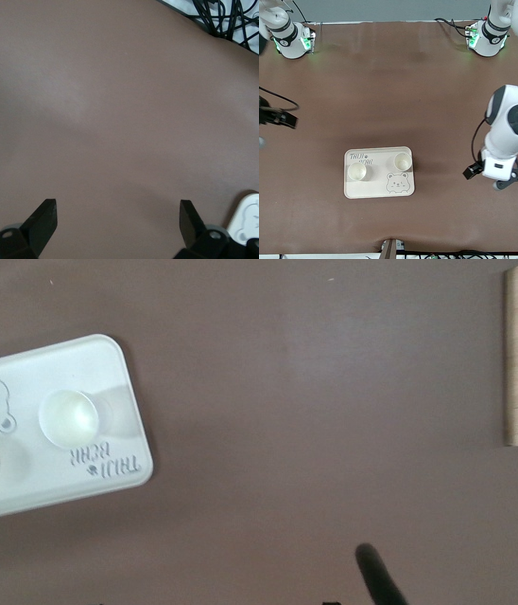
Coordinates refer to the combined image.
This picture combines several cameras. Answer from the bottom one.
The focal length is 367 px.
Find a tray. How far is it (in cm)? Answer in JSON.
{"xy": [47, 370], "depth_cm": 52.9}
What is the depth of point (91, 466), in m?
0.559
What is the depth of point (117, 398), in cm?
53.2
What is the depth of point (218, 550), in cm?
58.4
